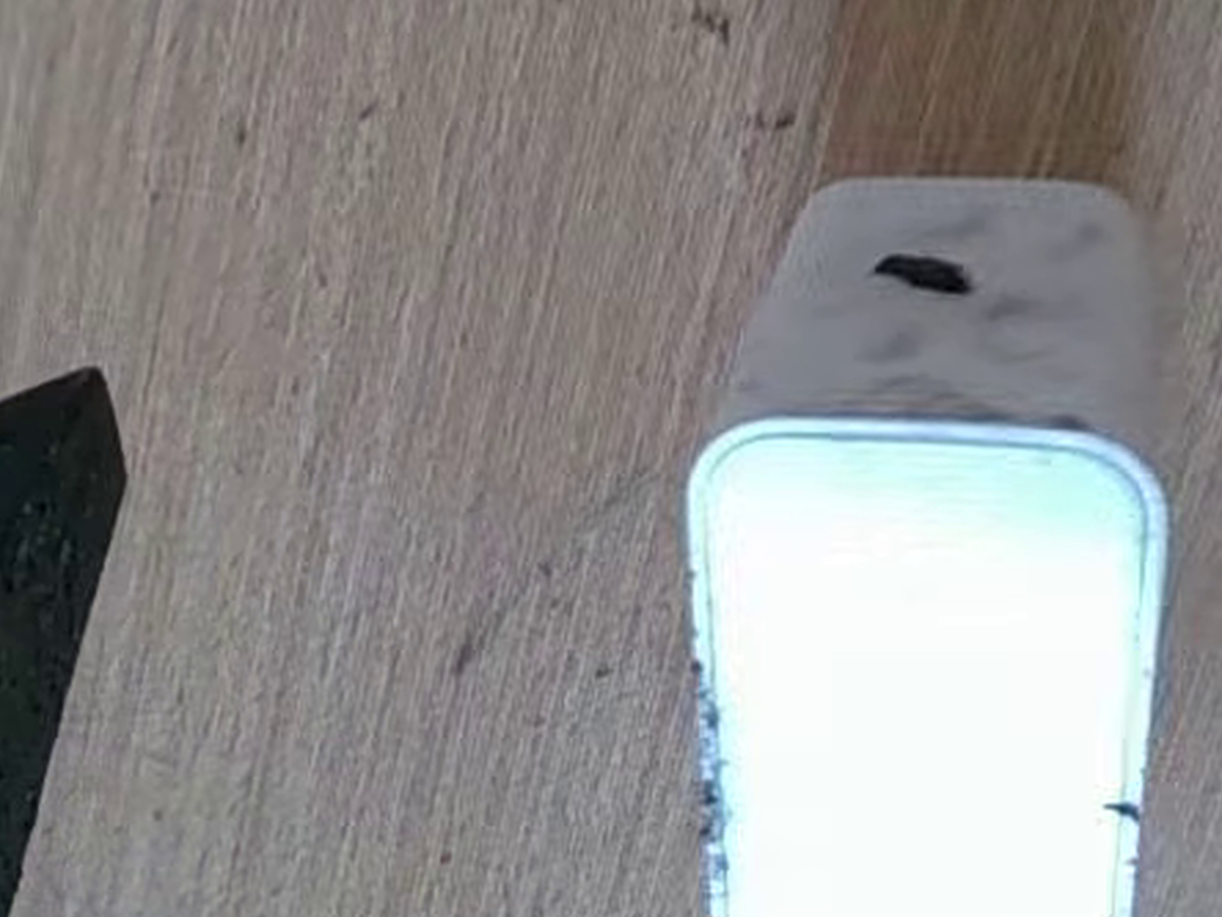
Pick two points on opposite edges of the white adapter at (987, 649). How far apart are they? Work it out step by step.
Actual size ≈ 2.7 cm
Endpoints: (697, 649), (1154, 649)
Size in the image = 1154 - 697 = 457 px
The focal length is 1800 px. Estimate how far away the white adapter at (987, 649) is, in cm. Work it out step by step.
Depth = focal length × actual size / size in the image = 1800 × 2.7 / 457 = 10.6 cm
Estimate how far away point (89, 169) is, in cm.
17.3
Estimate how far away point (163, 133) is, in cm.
17.1
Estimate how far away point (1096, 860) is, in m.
0.112
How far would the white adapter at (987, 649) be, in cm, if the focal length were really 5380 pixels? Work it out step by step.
Depth = focal length × actual size / size in the image = 5380 × 2.7 / 457 = 31.8 cm
